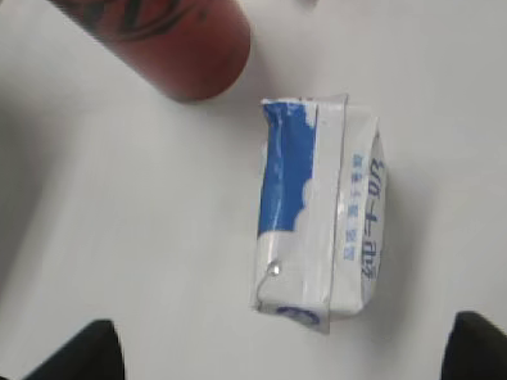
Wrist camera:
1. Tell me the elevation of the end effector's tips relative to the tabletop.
~6.4 inches
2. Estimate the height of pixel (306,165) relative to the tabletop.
~3.9 inches
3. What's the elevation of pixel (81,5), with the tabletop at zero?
~4.3 inches
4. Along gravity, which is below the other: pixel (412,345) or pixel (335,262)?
pixel (412,345)
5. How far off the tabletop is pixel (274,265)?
~4.0 inches
